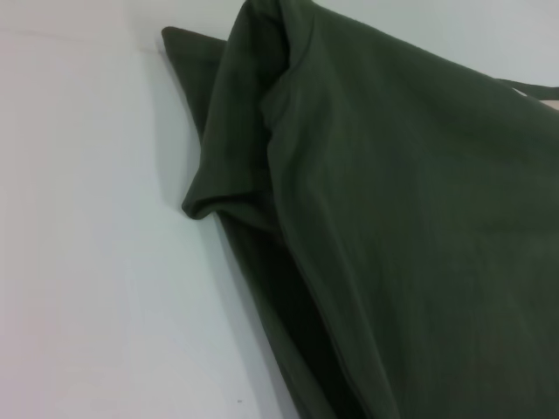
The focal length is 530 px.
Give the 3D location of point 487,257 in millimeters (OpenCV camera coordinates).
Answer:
(107, 22, 268)

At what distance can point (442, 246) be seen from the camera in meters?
0.257

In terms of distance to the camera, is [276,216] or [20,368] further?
[276,216]

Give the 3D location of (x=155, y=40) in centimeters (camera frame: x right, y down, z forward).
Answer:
(-6.3, -9.3, 28.7)

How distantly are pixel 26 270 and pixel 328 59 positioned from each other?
17.7 centimetres

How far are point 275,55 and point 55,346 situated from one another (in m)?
0.169

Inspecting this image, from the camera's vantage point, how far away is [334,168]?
25.5 cm

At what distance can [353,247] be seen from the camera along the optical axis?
24.2cm

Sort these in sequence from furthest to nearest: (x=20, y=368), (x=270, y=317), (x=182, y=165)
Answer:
1. (x=182, y=165)
2. (x=270, y=317)
3. (x=20, y=368)

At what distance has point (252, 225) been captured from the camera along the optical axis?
0.232 m

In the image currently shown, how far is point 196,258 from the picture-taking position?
22.0 cm

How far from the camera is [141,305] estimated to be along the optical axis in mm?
199

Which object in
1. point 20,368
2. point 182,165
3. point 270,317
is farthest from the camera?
point 182,165

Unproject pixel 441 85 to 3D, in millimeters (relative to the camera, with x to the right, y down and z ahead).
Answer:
(91, -69, 291)

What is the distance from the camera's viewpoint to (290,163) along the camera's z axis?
246 mm

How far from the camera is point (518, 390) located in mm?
239

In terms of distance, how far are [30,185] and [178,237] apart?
61mm

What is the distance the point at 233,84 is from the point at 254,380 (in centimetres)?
14.0

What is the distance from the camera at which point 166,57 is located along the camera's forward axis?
11.17 inches

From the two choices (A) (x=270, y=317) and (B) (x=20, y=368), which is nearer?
(B) (x=20, y=368)

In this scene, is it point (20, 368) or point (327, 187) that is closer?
point (20, 368)

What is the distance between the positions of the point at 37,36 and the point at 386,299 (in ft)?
0.674
